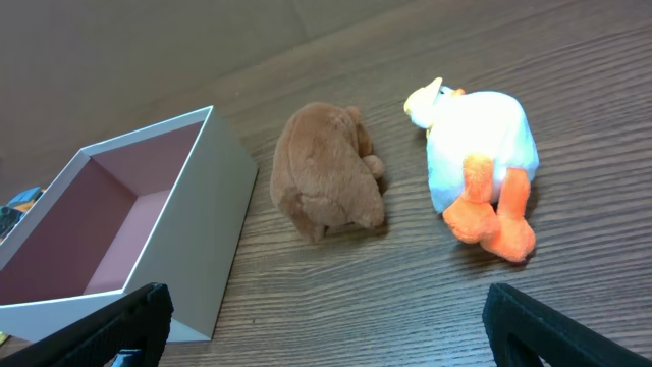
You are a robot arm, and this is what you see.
- If you were aiming the camera, would you swing it left or right to put the white-and-orange plush toy dead centre?
= right
- Which side of the white-and-orange plush toy, right or left in the camera view, faces away from the brown plush?
= right
